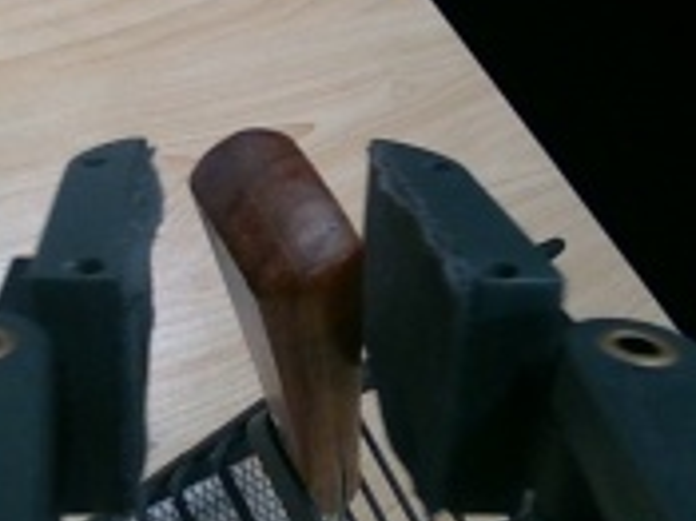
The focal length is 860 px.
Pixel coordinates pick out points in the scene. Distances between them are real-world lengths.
The vector from point 41,308 to point 184,300 has a length of 22.6 centimeters.
The direct distance between point 1,332 and point 550,511 works out to 5.3 centimeters.
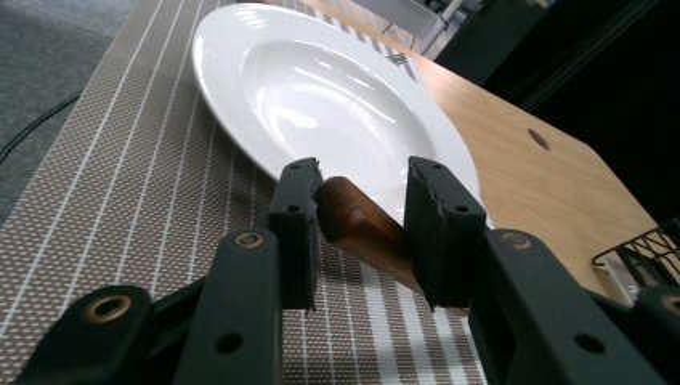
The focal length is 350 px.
The vector from the white plate @ 321,97 to point 547,215 has a length of 28.3 centimeters.
The direct distance between point 462,148 and point 53,313 works out to 26.5 centimeters.
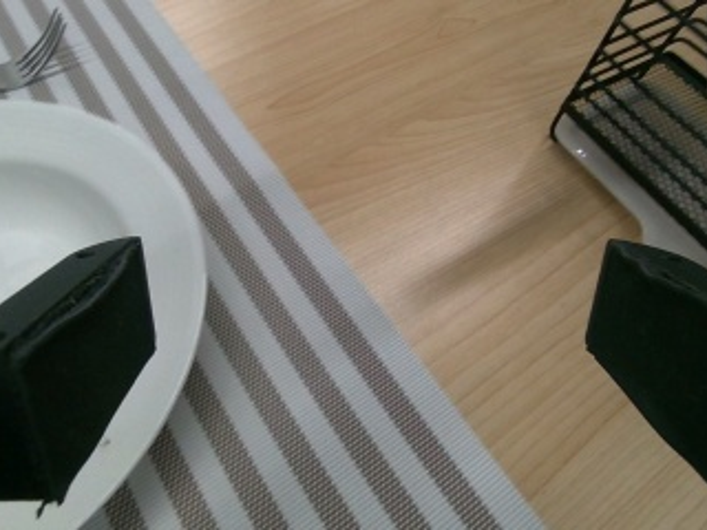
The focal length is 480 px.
The vector from point 688,473 to the woven striped placemat @ 314,407 has a length of 15.7 centimeters.
The direct distance between point 456,107 and point 321,440 works out to 20.3 centimeters.
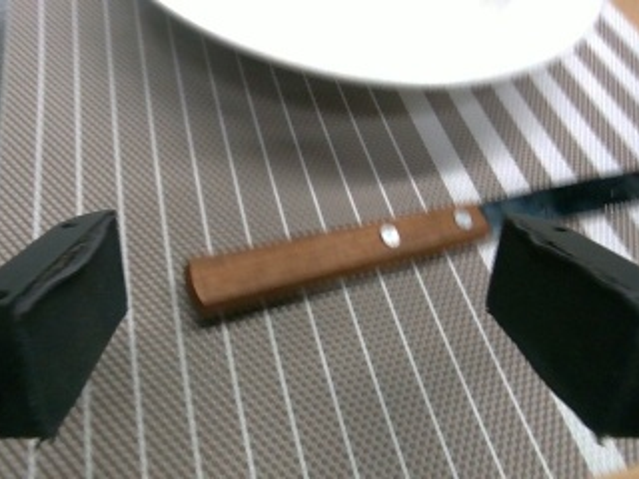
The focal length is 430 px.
The vector from point 216,224 to the striped placemat @ 256,380 has a length of 5.0 centimeters.
The direct distance between point 294,370 and the wooden-handled knife @ 336,256 works out to 3.5 centimeters.
